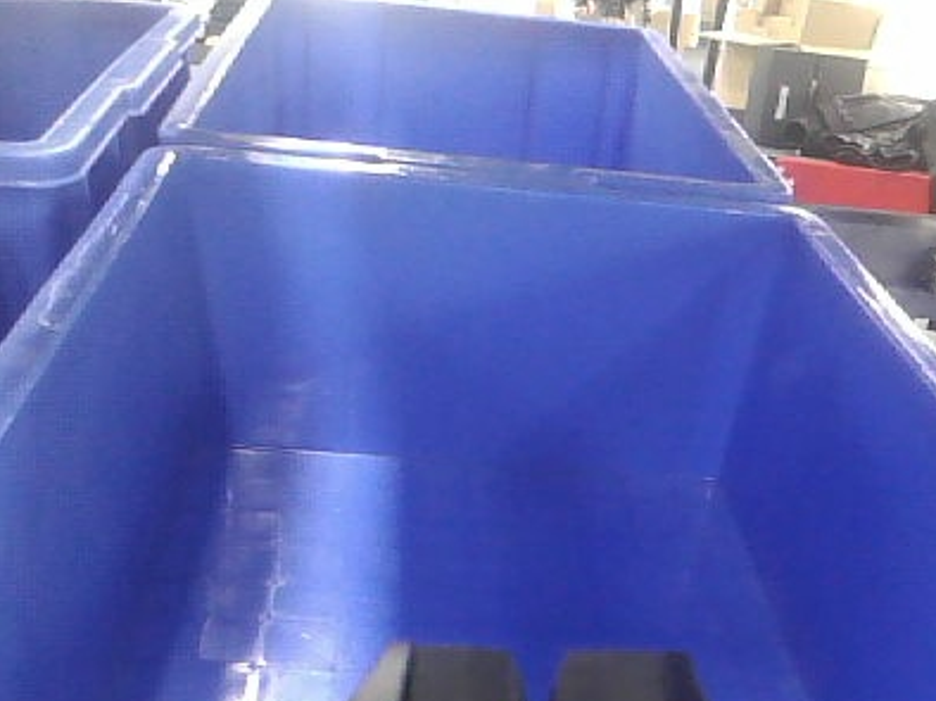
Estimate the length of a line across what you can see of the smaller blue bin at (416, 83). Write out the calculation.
Real span ~ 32.9 cm
Endpoints: (207, 64), (725, 113)
Span in the image = sqrt((725 - 207)**2 + (113 - 64)**2) = 520 px
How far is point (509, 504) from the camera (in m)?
0.638
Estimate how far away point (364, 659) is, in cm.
51.6
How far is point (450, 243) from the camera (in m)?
0.610
